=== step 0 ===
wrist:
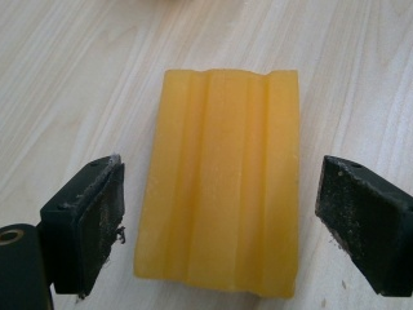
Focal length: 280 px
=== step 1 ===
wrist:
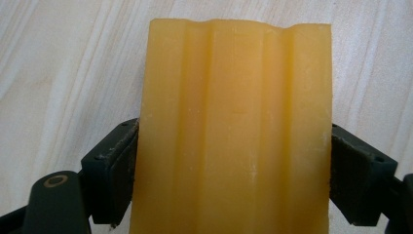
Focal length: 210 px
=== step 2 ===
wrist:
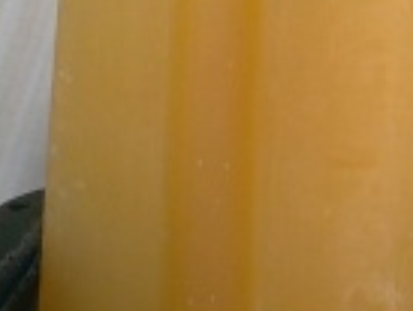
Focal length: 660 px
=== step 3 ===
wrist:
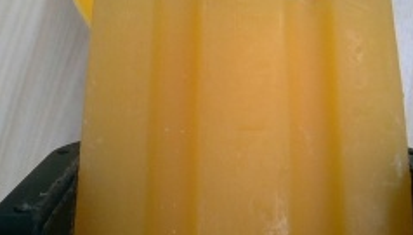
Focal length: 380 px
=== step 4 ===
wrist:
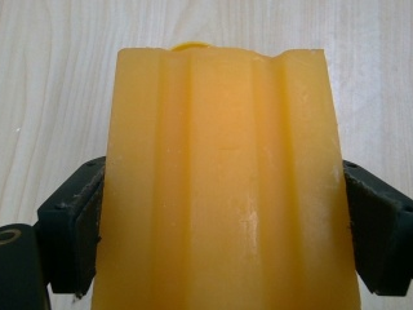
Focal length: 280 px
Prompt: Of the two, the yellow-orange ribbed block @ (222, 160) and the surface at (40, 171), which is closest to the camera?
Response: the yellow-orange ribbed block @ (222, 160)

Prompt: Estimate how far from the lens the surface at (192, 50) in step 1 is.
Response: about 8.4 centimeters

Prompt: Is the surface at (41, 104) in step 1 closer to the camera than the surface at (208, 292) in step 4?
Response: no

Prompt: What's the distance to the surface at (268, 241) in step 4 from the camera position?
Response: about 7.4 centimeters

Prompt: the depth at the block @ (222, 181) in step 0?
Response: about 12.8 centimeters

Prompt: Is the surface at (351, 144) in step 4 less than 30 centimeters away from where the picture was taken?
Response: yes

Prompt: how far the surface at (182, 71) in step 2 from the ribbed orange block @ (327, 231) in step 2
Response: about 2.5 centimeters

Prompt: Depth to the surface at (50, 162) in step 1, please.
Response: about 11.2 centimeters

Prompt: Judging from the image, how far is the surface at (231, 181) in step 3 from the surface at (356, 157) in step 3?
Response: about 2.6 centimeters

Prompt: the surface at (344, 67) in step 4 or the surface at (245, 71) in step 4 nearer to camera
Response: the surface at (245, 71) in step 4

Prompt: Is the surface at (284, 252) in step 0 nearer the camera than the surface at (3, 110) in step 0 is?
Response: yes

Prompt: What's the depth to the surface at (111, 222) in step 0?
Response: about 8.4 centimeters

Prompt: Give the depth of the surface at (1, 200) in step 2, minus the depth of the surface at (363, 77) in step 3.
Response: 7.1 centimeters

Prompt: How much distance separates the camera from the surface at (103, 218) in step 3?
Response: about 7.4 centimeters

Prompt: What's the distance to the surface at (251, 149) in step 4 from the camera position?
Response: about 7.9 centimeters

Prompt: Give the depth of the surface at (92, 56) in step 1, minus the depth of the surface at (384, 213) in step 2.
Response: 4.3 centimeters

